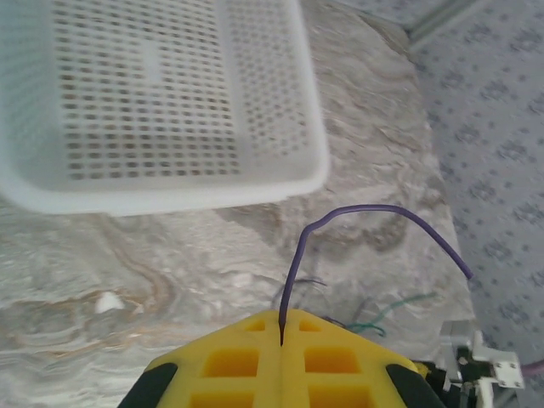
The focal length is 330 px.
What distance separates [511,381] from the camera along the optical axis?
0.805 ft

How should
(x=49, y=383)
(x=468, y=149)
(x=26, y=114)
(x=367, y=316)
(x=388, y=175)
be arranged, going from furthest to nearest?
(x=468, y=149) → (x=388, y=175) → (x=367, y=316) → (x=49, y=383) → (x=26, y=114)

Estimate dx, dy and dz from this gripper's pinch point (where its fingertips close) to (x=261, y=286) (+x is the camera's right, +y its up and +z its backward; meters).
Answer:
(-0.018, -0.057, -0.285)

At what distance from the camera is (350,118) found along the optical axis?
0.520m

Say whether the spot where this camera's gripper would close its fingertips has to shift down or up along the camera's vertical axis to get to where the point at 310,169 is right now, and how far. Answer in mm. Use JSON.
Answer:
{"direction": "up", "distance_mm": 69}

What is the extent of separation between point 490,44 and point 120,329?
0.738 meters

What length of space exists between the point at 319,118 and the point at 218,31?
187 millimetres

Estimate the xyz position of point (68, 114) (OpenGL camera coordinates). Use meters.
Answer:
(-0.189, 0.082, -0.300)

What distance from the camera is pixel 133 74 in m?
0.341

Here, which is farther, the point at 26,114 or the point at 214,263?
the point at 214,263

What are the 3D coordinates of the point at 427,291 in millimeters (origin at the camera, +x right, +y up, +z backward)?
(243, -141, -533)

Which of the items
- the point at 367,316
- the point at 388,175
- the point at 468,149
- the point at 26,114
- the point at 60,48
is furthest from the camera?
the point at 468,149

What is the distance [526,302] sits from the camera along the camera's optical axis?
1.929 feet

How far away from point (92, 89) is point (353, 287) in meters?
0.382

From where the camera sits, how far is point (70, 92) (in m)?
0.304

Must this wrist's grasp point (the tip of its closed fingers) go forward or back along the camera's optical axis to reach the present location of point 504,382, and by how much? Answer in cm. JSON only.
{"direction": "forward", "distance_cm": 15.4}

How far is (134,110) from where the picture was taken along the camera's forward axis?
1.092 feet

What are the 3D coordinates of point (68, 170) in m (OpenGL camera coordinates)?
(-0.183, 0.030, -0.291)

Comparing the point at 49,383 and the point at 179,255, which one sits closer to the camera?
the point at 49,383

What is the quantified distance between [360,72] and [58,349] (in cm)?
55.1

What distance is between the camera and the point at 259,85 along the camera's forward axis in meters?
0.378

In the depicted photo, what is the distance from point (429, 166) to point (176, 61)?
18.56 inches

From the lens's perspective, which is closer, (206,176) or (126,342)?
(126,342)

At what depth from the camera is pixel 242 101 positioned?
15.57 inches

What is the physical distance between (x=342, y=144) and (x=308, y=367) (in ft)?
1.490

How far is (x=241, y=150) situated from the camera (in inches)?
15.35

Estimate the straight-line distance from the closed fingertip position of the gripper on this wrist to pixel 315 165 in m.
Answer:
0.243
